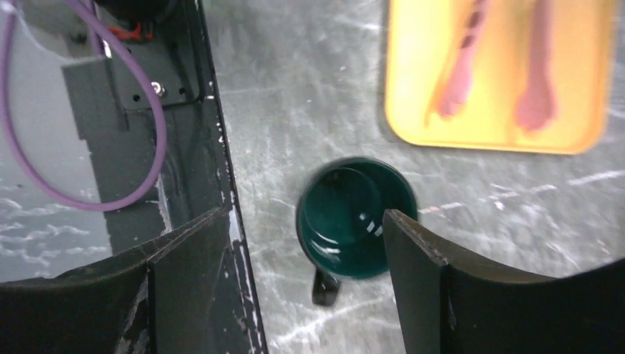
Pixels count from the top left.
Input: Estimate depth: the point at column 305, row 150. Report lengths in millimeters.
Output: 304 mm
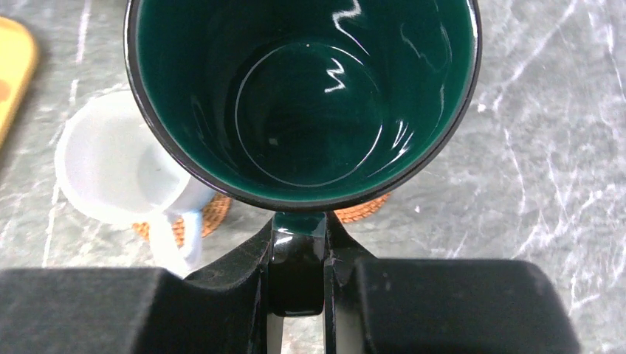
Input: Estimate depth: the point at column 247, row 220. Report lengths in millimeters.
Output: 299 mm
